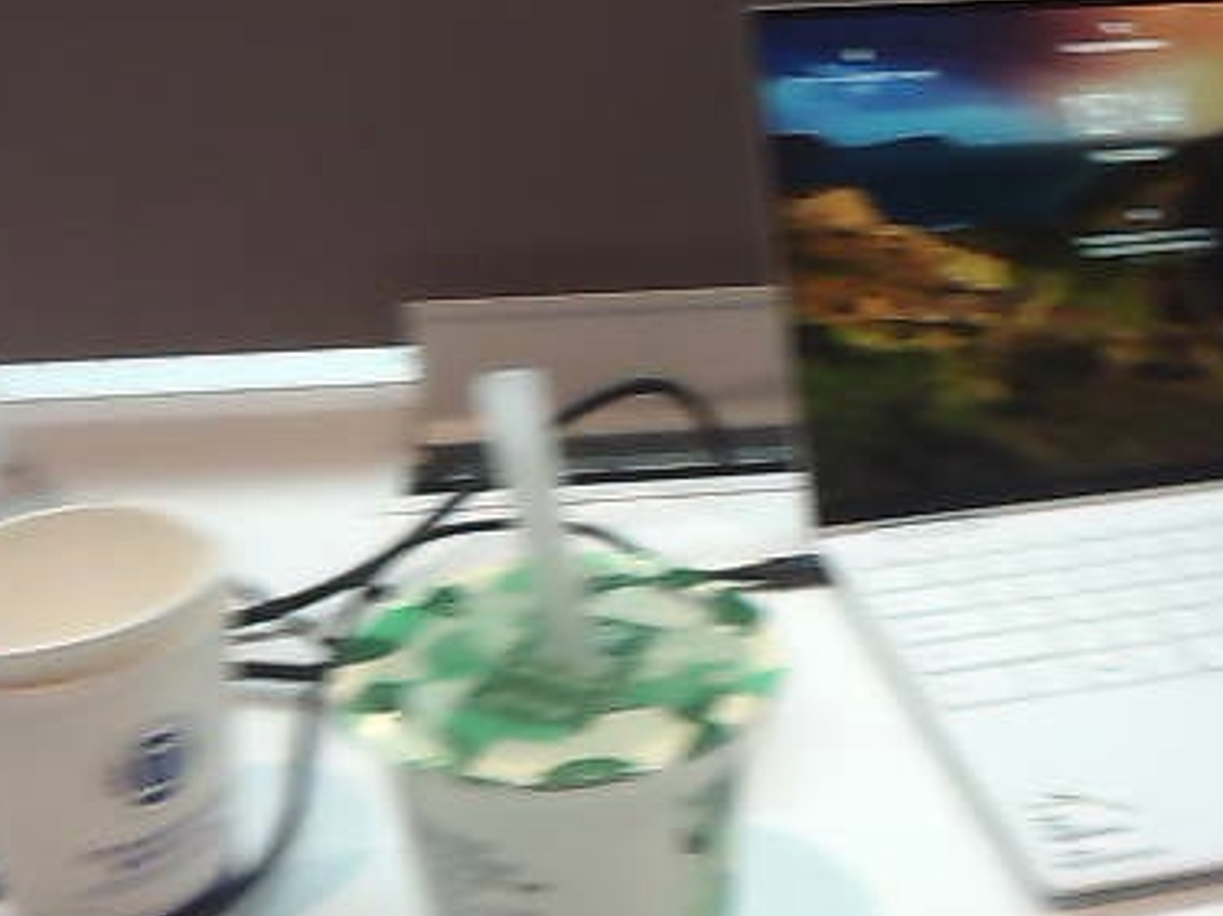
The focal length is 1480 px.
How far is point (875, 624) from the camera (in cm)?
49.3
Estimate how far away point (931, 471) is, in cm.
56.6
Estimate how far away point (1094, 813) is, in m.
0.396
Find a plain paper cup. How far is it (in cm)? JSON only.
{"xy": [57, 712], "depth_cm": 31.5}
